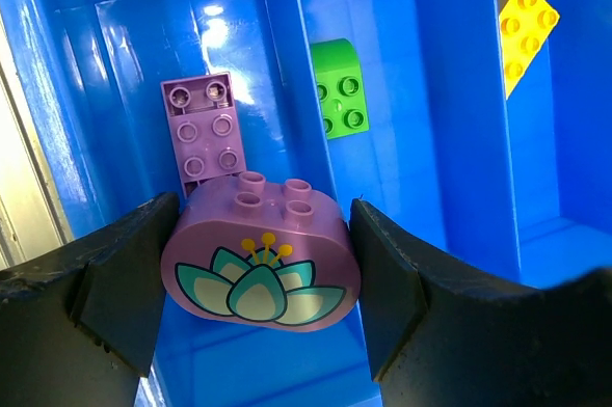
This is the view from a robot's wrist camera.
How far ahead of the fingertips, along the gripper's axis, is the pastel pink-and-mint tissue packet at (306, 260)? No pastel pink-and-mint tissue packet in this image
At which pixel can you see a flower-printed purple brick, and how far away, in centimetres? (257, 256), 11.5 cm
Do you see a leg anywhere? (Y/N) N
